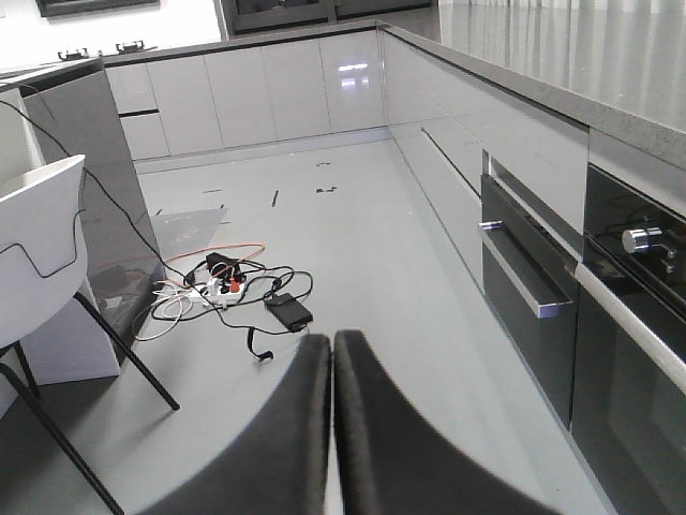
**The fridge at (103,182) — depth, in meters? Roughly is fine. Reply in plain English.**
The fridge at (103,182) has a depth from the camera of 1.8 m.

**The floor at (370,275) — depth, in meters? Roughly is fine. Reply in plain English.**
The floor at (370,275) has a depth from the camera of 2.1 m.

**Pixel (336,84) — depth, in meters? Roughly is fine. Reply in plain English.**
Pixel (336,84) has a depth from the camera of 3.7 m.

**Pixel (312,225) — depth, in meters? Roughly is fine. Reply in plain English.**
Pixel (312,225) has a depth from the camera of 2.6 m.

